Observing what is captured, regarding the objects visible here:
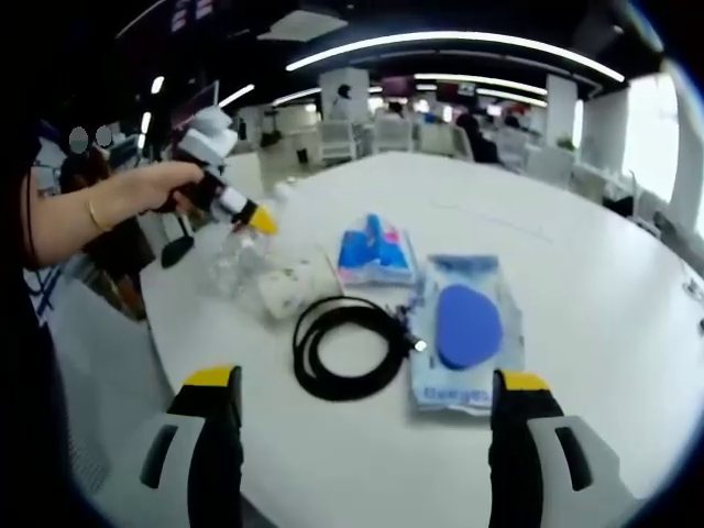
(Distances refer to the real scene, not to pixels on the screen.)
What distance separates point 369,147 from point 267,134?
3.37 m

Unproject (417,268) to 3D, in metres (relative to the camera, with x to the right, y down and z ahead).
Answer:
(0.076, 0.001, 0.315)

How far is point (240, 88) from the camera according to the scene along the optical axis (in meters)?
3.83

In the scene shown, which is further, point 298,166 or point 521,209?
point 298,166

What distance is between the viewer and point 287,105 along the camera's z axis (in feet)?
14.25

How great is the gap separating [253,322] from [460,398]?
23.6cm

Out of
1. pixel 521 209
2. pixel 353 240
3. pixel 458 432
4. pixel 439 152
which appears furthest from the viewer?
pixel 439 152

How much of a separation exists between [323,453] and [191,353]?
197 mm

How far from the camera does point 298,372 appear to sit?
0.648 feet

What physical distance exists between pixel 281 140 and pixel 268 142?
0.30 metres

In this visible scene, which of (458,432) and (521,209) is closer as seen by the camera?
(458,432)

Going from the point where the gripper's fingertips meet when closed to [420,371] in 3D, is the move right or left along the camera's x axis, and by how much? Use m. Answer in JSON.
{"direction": "right", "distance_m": 0.039}

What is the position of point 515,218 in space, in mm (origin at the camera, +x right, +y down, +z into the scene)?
(346, -112, 438)

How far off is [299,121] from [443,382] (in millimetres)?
5801

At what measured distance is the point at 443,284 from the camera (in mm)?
277

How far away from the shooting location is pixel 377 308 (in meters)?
0.25

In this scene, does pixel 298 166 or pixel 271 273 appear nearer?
pixel 271 273

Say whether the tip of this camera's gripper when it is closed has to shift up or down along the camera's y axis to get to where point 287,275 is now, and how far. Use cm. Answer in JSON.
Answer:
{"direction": "up", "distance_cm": 4.7}

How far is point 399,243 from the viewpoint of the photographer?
36.1cm

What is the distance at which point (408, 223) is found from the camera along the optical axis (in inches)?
16.81

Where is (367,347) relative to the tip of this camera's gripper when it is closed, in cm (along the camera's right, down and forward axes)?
(-0.6, 2.4, 9.7)

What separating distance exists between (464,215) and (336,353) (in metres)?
0.39

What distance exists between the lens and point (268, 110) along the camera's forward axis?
433.1 cm

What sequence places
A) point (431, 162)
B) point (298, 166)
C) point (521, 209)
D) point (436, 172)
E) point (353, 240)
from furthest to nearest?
point (298, 166)
point (431, 162)
point (436, 172)
point (521, 209)
point (353, 240)

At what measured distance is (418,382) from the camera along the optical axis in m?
0.18

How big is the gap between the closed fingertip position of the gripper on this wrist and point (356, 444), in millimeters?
89

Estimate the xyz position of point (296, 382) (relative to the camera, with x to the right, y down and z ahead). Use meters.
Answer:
(-0.062, 0.108, 0.195)
